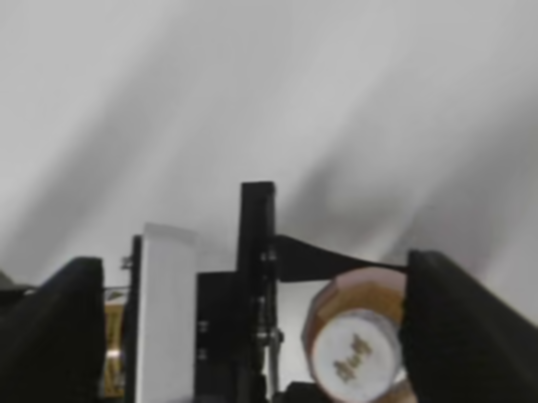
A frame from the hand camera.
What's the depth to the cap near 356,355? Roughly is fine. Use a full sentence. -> The cap near 356,355 sits 8in from the camera.
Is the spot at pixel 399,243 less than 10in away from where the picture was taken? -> No.
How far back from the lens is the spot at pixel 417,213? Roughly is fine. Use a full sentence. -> The distance from the camera to the spot at pixel 417,213 is 17in.
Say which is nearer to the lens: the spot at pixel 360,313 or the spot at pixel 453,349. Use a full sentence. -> Between the spot at pixel 360,313 and the spot at pixel 453,349, the one more in the foreground is the spot at pixel 453,349.
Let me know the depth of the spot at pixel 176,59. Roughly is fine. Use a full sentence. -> The estimated depth of the spot at pixel 176,59 from the camera is 19in.
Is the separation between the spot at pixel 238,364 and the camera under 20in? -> Yes.
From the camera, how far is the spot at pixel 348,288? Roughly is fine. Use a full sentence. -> Measured from the camera, the spot at pixel 348,288 is 10in away.
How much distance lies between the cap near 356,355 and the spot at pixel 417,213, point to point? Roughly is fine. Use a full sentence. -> distance from the cap near 356,355 to the spot at pixel 417,213 is roughly 9in
